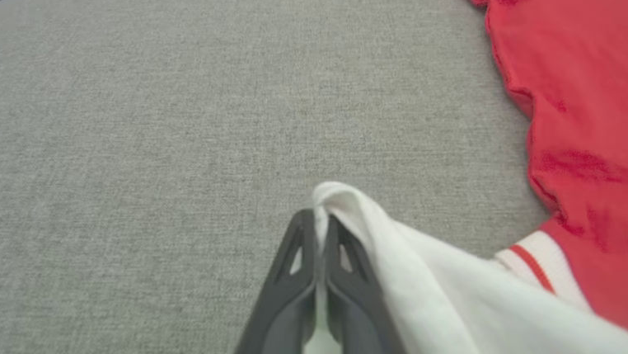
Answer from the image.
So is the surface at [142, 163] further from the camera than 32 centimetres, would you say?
No.

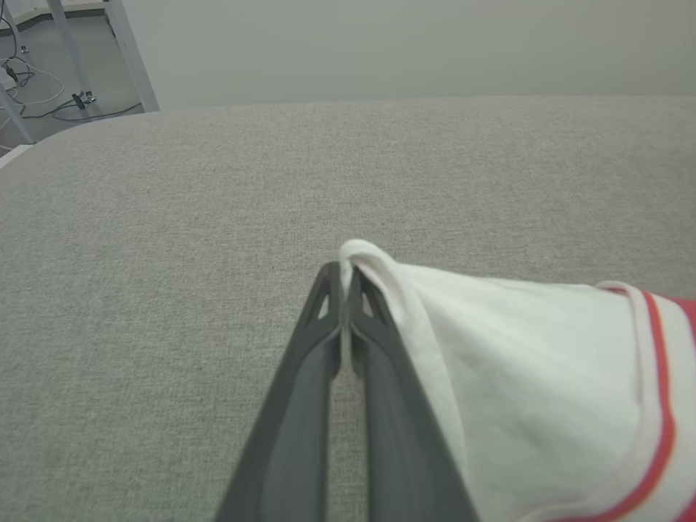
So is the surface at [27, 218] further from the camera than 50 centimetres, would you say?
No.

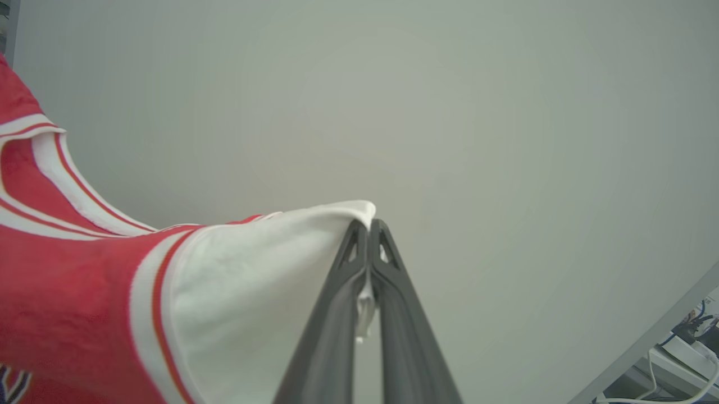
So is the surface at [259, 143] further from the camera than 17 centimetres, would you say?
Yes.

